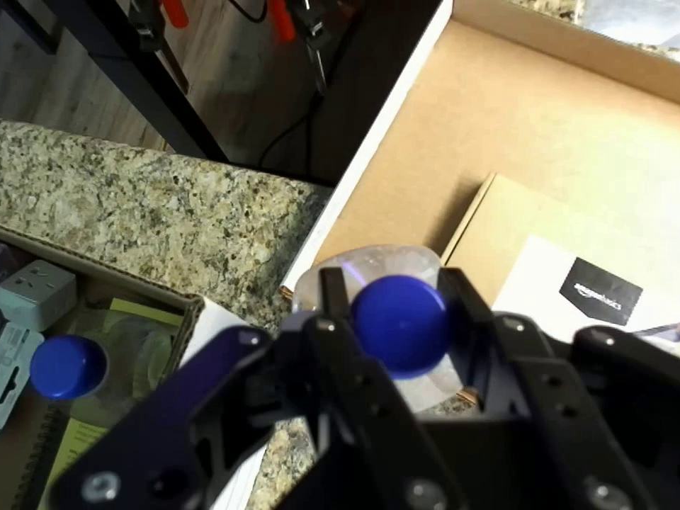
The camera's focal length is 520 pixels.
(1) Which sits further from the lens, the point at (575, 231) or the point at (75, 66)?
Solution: The point at (75, 66).
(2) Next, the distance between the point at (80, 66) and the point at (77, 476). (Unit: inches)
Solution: 66.4 in.
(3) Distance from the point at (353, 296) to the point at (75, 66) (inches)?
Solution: 64.1 in.
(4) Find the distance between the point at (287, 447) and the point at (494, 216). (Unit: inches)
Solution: 10.3 in.
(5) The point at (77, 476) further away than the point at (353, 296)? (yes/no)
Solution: No.
